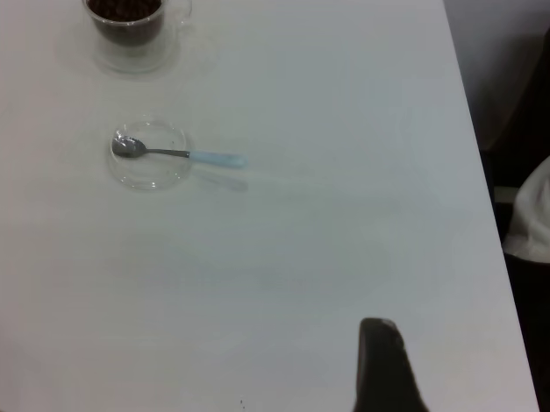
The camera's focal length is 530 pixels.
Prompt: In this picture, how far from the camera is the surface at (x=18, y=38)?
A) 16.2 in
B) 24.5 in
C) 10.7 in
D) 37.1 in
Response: B

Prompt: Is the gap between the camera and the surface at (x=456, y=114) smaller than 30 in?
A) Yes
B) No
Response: A

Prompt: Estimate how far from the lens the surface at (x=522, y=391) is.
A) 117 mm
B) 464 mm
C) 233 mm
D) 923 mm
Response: B

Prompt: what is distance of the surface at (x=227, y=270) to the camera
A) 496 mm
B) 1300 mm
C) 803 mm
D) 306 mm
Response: A

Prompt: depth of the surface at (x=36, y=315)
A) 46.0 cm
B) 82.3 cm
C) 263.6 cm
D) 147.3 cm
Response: A

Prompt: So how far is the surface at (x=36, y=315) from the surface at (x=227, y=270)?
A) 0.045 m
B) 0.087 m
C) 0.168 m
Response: C

